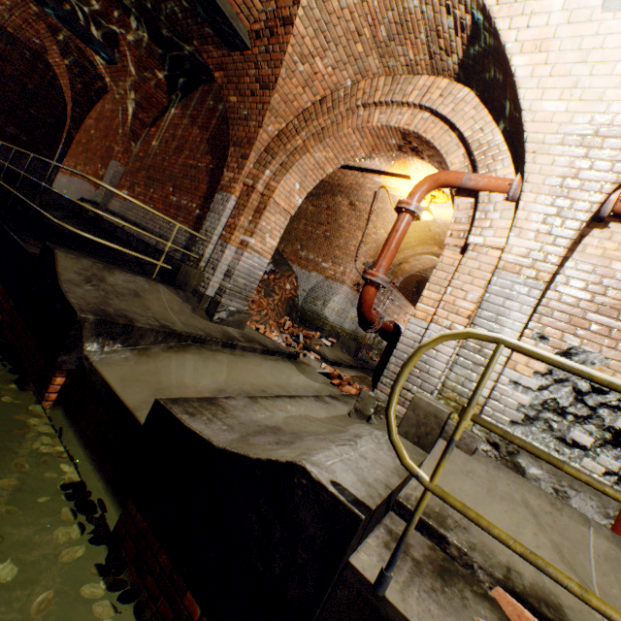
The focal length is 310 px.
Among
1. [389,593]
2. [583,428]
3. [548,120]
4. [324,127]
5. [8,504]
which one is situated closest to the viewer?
[389,593]

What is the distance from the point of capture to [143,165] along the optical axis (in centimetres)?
816

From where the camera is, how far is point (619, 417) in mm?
2768

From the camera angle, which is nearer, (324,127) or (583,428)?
(583,428)

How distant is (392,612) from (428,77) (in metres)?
5.61

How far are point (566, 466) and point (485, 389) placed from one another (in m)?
2.10

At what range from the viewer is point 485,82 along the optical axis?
12.4ft

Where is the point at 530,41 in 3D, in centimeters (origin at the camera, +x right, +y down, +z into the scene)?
(208, -254, 293)

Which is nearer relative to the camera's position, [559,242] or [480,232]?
[559,242]

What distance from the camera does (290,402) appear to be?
3.62 metres

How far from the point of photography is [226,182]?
19.4 feet

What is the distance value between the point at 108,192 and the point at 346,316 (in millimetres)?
8219

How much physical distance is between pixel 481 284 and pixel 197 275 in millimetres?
4587

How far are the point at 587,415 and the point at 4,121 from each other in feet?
51.6

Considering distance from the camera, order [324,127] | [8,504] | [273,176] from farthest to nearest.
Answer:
[273,176], [324,127], [8,504]

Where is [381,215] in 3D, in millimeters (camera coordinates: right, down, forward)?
(2083, -2764, 9070)

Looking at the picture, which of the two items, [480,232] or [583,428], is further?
[480,232]

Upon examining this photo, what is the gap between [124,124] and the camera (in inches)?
333

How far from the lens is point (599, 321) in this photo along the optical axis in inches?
117

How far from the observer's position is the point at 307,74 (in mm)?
4926

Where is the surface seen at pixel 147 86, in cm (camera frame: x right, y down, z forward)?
(-404, -556, 772)

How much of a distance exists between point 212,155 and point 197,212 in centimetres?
134

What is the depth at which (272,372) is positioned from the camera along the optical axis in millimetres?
5027
